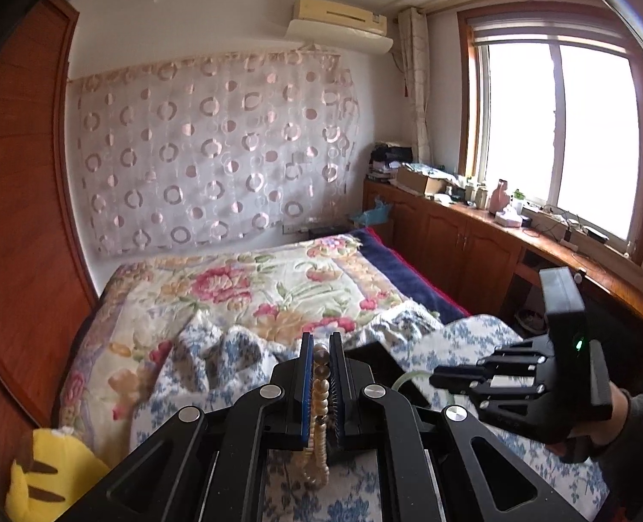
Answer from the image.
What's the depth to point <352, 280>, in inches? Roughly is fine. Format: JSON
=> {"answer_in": 45}
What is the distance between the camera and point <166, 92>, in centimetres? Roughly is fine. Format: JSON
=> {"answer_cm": 134}
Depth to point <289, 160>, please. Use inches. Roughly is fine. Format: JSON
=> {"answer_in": 76}
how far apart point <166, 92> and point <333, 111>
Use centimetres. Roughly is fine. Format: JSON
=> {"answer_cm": 130}
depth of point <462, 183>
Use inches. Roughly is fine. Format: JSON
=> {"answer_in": 65}
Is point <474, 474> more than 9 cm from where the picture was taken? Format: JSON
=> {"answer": false}
